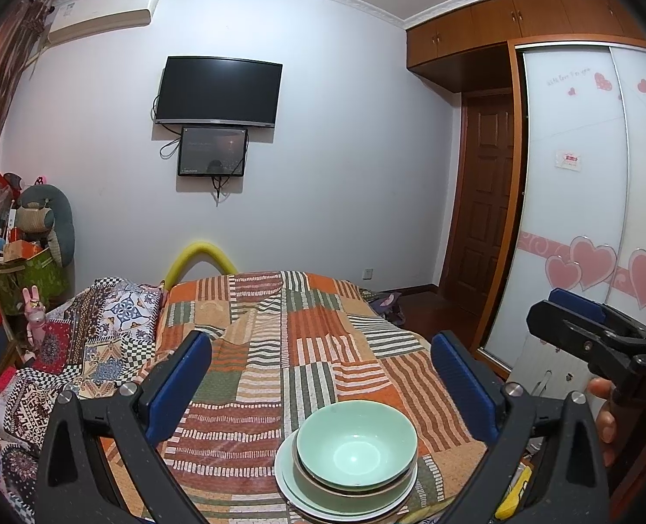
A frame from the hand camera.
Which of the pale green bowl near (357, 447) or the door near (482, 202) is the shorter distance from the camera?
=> the pale green bowl
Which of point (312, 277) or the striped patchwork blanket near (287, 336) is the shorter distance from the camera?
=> the striped patchwork blanket near (287, 336)
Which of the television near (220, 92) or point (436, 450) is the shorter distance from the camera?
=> point (436, 450)
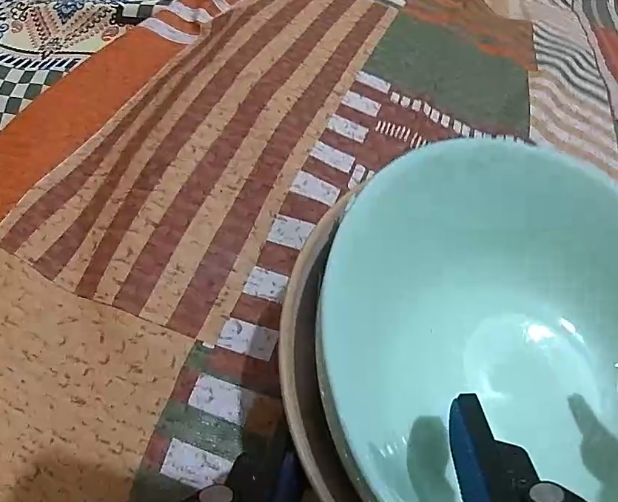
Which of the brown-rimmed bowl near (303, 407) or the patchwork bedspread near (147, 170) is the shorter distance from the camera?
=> the brown-rimmed bowl
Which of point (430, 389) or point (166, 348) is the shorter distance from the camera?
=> point (430, 389)
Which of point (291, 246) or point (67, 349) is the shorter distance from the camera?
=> point (67, 349)
